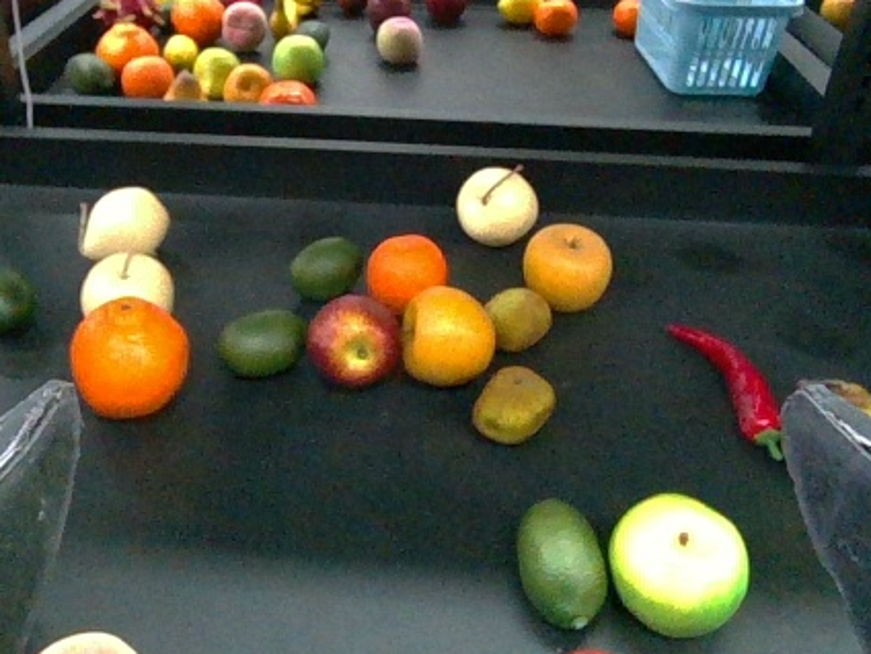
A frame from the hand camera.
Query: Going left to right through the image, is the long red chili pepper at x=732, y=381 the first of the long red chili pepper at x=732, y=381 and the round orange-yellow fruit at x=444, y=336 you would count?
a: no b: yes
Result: a
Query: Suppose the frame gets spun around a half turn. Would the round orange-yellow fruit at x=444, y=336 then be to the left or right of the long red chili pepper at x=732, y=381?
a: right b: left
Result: a
